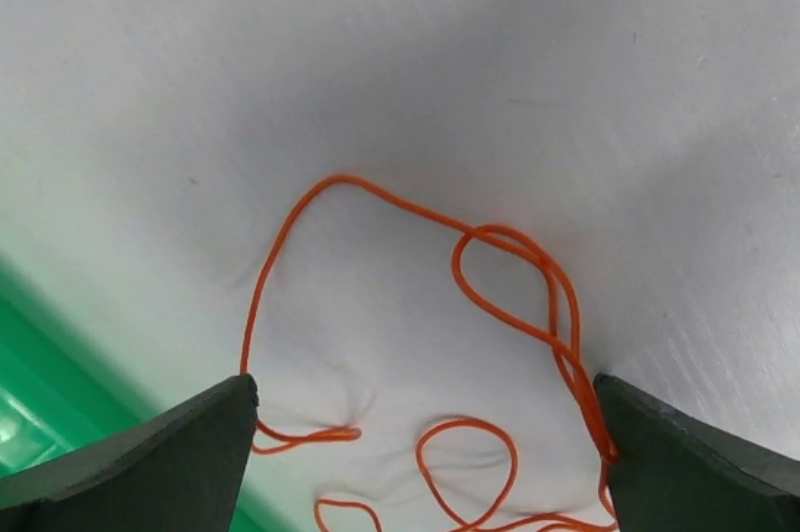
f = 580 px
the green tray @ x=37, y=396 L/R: left
